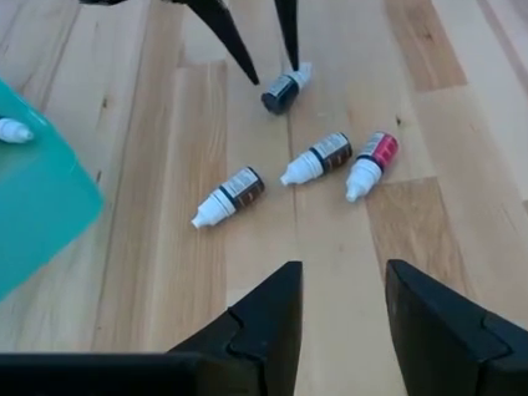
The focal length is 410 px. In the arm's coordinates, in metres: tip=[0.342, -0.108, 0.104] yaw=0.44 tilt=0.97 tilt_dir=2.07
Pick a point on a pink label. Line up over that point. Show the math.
Pink label: pixel (370, 163)
Where the gripper would land: (352, 376)
Gap right in the picture ~ 0.017 m
Gap up in the picture ~ 0.114 m
Picture right, in the arm's axes = (cos(yaw), sin(yaw)) = (cos(0.44), sin(0.44)) = (0.905, 0.426)
Picture up, in the arm's axes = (-sin(yaw), cos(yaw)) = (-0.426, 0.905)
Move = gap right * picture right + gap up * picture up = 0.017 * (0.905, 0.426) + 0.114 * (-0.426, 0.905) = (-0.033, 0.110) m
Goal = tip + move = (0.342, -0.108) + (-0.033, 0.110) = (0.309, 0.002) m
Distance to move = sqrt((-0.033)**2 + 0.110**2) = 0.115 m
Lined up to begin with (within 0.02 m)? 0.115 >= 0.02, so no
